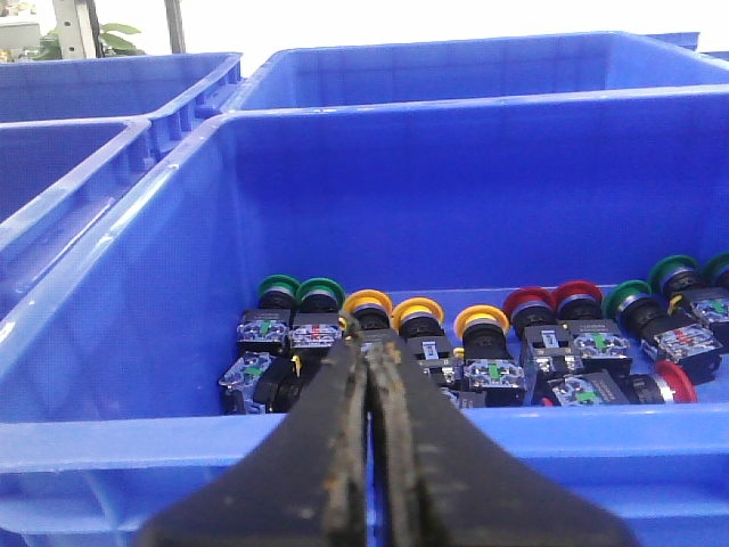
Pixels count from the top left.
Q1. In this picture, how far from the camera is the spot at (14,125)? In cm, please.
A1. about 41.9 cm

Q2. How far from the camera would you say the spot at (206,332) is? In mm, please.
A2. about 342 mm

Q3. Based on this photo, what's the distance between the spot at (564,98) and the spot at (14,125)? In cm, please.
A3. about 40.4 cm

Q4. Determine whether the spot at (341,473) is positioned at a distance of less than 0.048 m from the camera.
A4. no

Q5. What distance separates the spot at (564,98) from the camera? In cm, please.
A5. about 40.0 cm

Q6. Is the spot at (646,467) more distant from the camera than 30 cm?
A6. no

